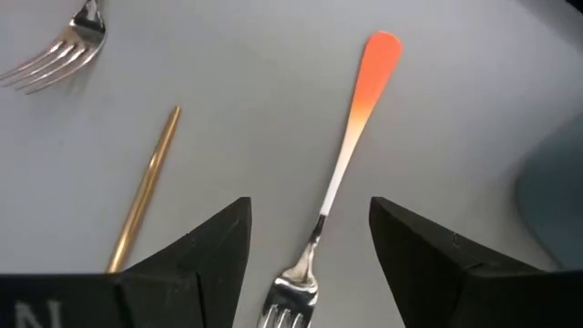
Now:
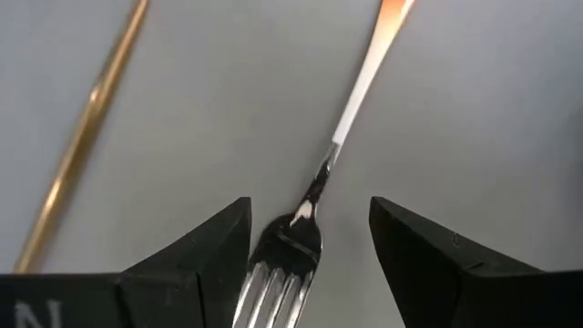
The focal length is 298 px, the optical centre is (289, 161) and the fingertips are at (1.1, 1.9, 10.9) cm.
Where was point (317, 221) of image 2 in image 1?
[313, 271]
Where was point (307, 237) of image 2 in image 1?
[305, 283]
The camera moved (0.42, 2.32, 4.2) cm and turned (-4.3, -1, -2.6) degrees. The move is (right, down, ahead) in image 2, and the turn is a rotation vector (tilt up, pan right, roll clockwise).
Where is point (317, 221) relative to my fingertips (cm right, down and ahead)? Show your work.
In image 1: (313, 271)
Lens distortion: small
Corrected for the turn = (313, 271) rotated by (4.3, 1, 2.6) degrees = (313, 247)
Disparity in y = 247 - 221 = 26 px
Pixels from centre = 247 - 161 = 86 px
Depth = (focal length * move down - pixels from centre * move ahead) / disparity = (298 * 2.32 - 86 * 4.2) / 26 = (691.36 - 361.2) / 26 = 330.16 / 26 = 12.7 cm
Right of the camera = (x - centre x) * depth / focal length = (317 - 289) * 12.7 / 298 = 1.2 cm
Down from the camera = (y - centre y) * depth / focal length = (221 - 161) * 12.7 / 298 = 2.6 cm
From the fingertips = (right, down, depth) - fingertips = (1.2, 2.6, 12.7) - (1.1, 1.9, 10.9) = (0.1, 0.7, 1.8) cm
If I closed now, would that point be between the fingertips? maybe
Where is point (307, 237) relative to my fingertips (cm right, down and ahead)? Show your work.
In image 1: (305, 283)
Lens distortion: small
Corrected for the turn = (305, 283) rotated by (4.3, 1, 2.6) degrees = (305, 258)
Disparity in y = 258 - 237 = 21 px
Pixels from centre = 258 - 161 = 97 px
Depth = (focal length * move down - pixels from centre * move ahead) / disparity = (298 * 2.32 - 97 * 4.2) / 21 = (691.36 - 407.4) / 21 = 283.96 / 21 = 13.5 cm
Right of the camera = (x - centre x) * depth / focal length = (307 - 289) * 13.5 / 298 = 0.8 cm
Down from the camera = (y - centre y) * depth / focal length = (237 - 161) * 13.5 / 298 = 3.4 cm
From the fingertips = (right, down, depth) - fingertips = (0.8, 3.4, 13.5) - (1.1, 1.9, 10.9) = (-0.3, 1.5, 2.6) cm
If I closed now, would that point be between the fingertips? no
